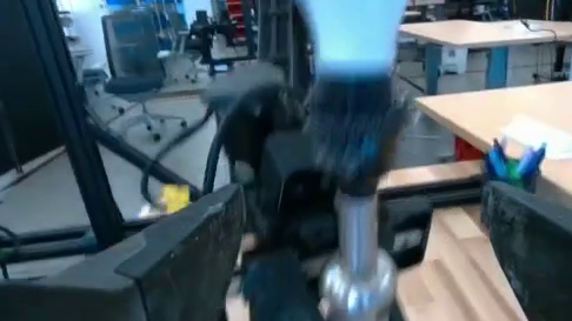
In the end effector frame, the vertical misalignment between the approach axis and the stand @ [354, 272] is 6 cm down.
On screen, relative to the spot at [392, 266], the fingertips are higher.
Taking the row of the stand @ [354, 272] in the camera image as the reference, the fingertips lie above it.
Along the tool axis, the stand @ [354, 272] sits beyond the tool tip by 5 cm.
